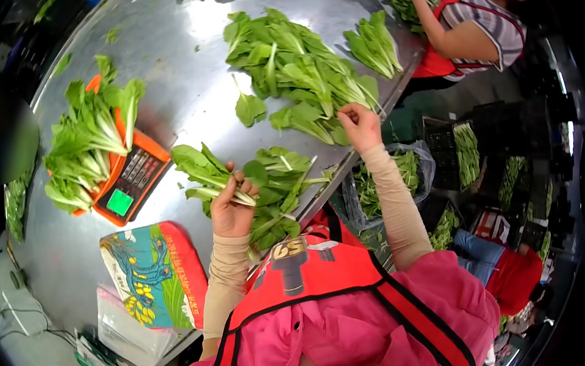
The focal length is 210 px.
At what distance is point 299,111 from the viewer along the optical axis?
1.498 ft

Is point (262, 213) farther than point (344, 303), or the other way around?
point (262, 213)

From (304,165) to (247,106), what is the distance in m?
0.189

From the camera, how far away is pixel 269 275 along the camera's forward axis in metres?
0.273

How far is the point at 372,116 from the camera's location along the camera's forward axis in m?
0.363

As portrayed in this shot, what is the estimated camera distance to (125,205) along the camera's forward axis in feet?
1.251

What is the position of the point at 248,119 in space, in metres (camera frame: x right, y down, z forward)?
(-0.099, -0.145, 0.460)

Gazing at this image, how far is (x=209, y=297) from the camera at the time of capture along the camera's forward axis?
314mm

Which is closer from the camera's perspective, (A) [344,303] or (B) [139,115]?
(A) [344,303]

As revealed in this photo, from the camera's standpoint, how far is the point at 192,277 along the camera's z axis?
1.500 ft

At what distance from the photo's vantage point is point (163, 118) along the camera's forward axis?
1.419 feet

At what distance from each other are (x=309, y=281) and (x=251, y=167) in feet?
0.989

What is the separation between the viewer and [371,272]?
24.4 centimetres

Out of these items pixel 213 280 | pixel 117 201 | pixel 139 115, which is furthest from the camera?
pixel 139 115

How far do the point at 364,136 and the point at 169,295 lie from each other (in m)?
0.615

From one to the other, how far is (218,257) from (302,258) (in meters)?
0.143

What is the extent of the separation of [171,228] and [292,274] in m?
0.337

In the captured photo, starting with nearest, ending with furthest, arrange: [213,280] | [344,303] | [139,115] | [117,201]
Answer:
[344,303] → [213,280] → [117,201] → [139,115]

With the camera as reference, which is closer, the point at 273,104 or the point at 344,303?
the point at 344,303

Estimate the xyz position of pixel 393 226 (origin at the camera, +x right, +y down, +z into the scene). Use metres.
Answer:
(0.194, 0.082, 0.366)

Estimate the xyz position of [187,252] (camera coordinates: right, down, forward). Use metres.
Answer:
(-0.251, 0.172, 0.447)

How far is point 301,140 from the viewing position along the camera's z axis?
0.503 m

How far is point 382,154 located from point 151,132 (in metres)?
0.522
